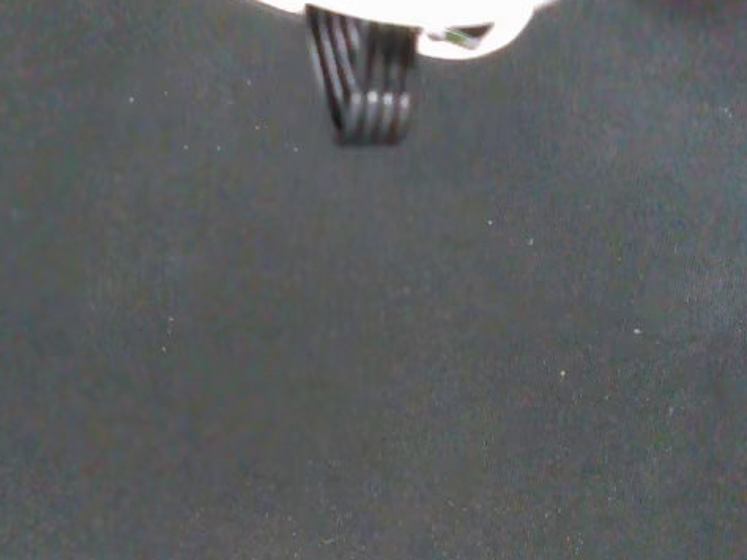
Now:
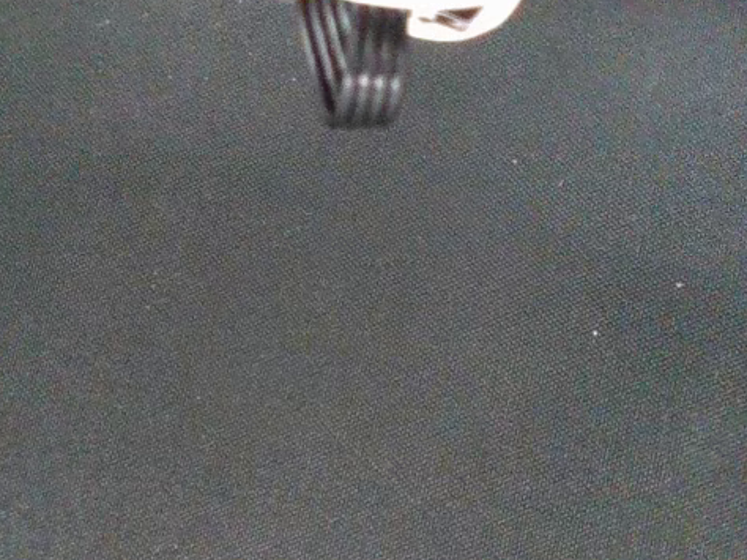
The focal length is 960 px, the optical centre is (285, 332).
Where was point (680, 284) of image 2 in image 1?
[637, 331]
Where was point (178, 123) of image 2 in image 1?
[193, 188]
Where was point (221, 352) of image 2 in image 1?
[229, 390]
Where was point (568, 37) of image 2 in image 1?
[535, 115]
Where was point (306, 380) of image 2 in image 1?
[305, 415]
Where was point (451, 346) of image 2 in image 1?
[435, 385]
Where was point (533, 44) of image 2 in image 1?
[505, 122]
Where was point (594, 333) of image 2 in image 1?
[562, 374]
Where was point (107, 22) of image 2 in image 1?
[131, 100]
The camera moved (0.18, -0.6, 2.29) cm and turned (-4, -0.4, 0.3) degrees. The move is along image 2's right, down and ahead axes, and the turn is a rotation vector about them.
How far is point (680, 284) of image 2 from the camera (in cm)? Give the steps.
Same point in image 1: (637, 331)
Lens distortion: small
With the camera's turn undone = (637, 331) rotated by (4, 0.4, -0.3) degrees = (645, 262)
Disparity in x = 645 − 680 = -35 px
Pixels from centre = 645 − 285 = 360 px
Depth = (focal length × move right − pixels from centre × move ahead) / disparity = (960 × 0.18 − 360 × 2.29) / (-35) = (172.8 − 824.4) / (-35) = -651.6 / (-35) = 18.6 cm
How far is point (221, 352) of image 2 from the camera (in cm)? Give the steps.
Same point in image 1: (229, 390)
Lens distortion: small
With the camera's turn undone = (229, 390) rotated by (4, 0.4, -0.3) degrees = (236, 323)
Disparity in y = 323 − 352 = -29 px
Pixels from centre = 323 − 332 = -9 px
Depth = (focal length × move down − pixels from centre × move ahead) / disparity = (960 × (-0.6) − (-9) × 2.29) / (-29) = (-576 − (-20.61)) / (-29) = -555.39 / (-29) = 19.2 cm
